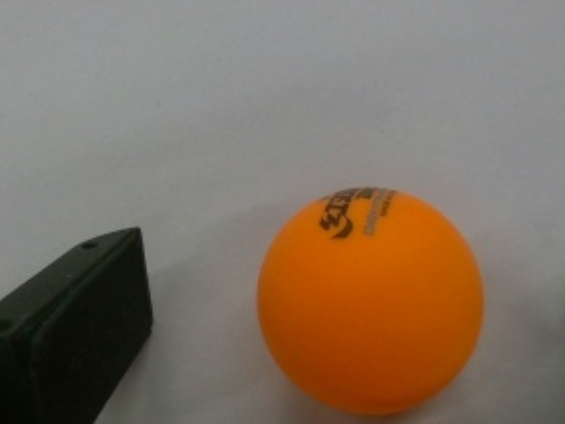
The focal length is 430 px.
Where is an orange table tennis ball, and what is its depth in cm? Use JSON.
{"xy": [369, 286], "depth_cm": 6.3}
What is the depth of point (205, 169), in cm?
11.6
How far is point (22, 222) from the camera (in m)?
0.108
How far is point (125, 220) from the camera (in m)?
0.109
